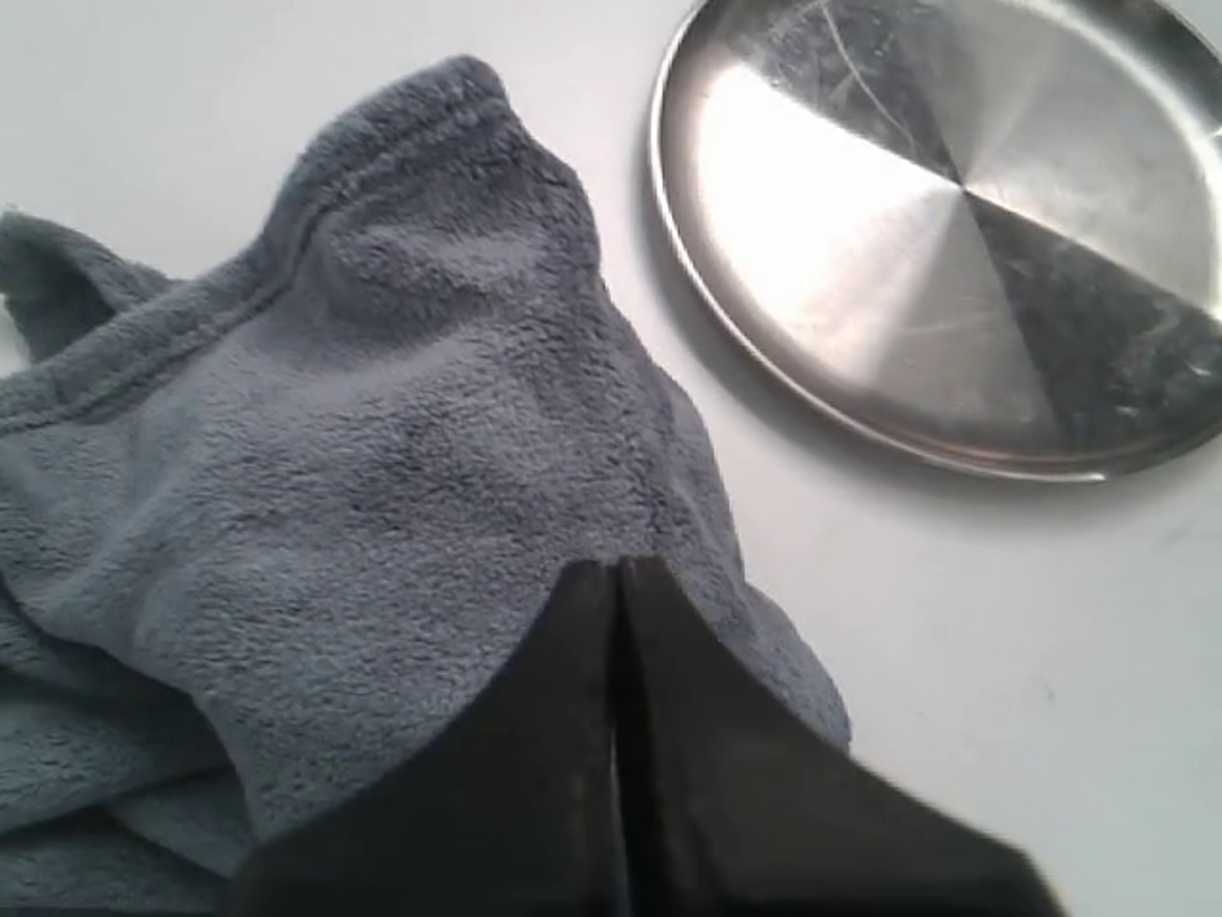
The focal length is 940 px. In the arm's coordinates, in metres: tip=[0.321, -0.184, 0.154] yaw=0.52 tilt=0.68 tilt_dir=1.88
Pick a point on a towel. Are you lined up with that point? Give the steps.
Towel: at (384, 421)
Where the gripper would land if it went straight down: (517, 696)
Gap right in the image ≈ -0.038 m
Gap up in the image ≈ 0.055 m
Image right, in the arm's axes = (cos(yaw), sin(yaw)) = (cos(0.52), sin(0.52)) = (0.868, 0.497)
Image up, in the arm's axes = (-sin(yaw), cos(yaw)) = (-0.497, 0.868)
Move = gap right * image right + gap up * image up = -0.038 * (0.868, 0.497) + 0.055 * (-0.497, 0.868) = (-0.060, 0.029) m
New position = tip + move = (0.321, -0.184) + (-0.060, 0.029) = (0.261, -0.155) m
Length of the move = sqrt((-0.060)^2 + 0.029^2) = 0.067 m
Lined up (within 0.02 m)? 0.067 >= 0.02, so no
